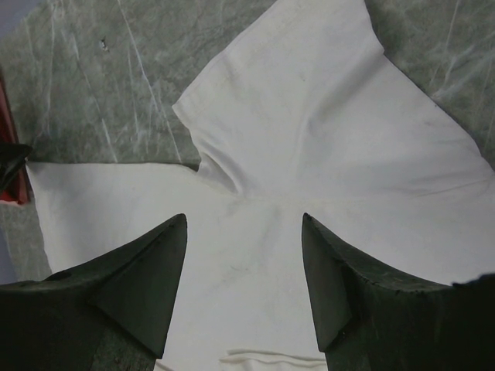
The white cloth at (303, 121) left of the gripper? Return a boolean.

false

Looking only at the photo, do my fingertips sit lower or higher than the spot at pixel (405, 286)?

higher

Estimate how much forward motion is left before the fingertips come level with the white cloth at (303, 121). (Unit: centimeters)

10.4

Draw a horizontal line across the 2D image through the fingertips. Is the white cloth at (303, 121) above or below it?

above

